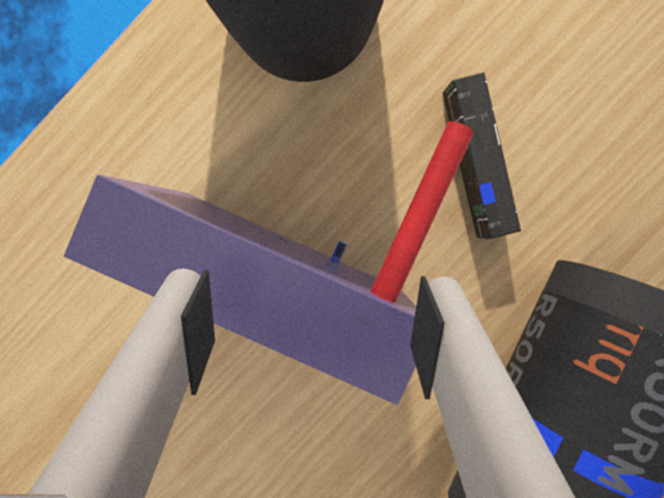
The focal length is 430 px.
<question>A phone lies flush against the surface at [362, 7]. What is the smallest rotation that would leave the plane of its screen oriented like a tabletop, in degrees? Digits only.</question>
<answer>88</answer>
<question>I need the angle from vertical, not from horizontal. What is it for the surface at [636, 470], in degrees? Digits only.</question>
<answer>86</answer>
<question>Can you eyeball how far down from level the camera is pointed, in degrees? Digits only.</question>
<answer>87</answer>
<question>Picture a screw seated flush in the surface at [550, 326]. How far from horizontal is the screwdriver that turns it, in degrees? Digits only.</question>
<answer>14</answer>
